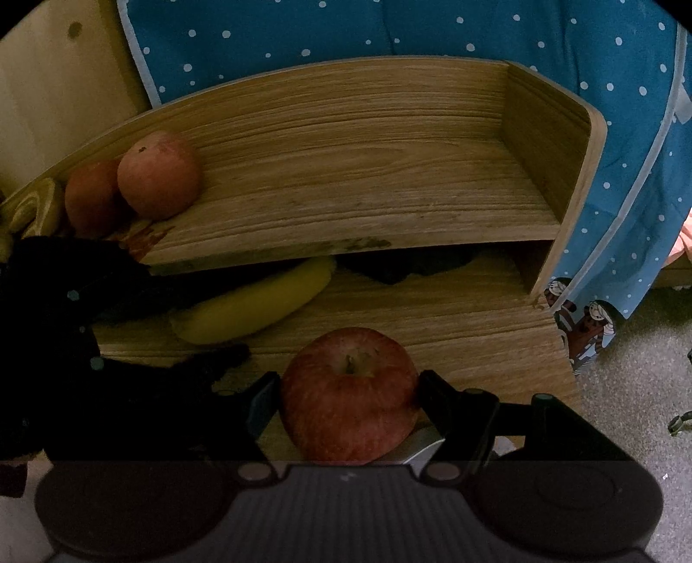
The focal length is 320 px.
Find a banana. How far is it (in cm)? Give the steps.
Location: (246, 309)
Endpoints: (249, 284), (266, 326)
Span in pixels = sqrt((266 - 249)^2 + (326 - 284)^2) = 45 px
Physical span ≈ 2.9 cm
Depth = focal length * physical span / span in pixels = 320 * 2.9 / 45 = 20.6 cm
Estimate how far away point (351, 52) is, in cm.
18.4
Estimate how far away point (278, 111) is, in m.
0.195
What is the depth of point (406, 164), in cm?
19.4
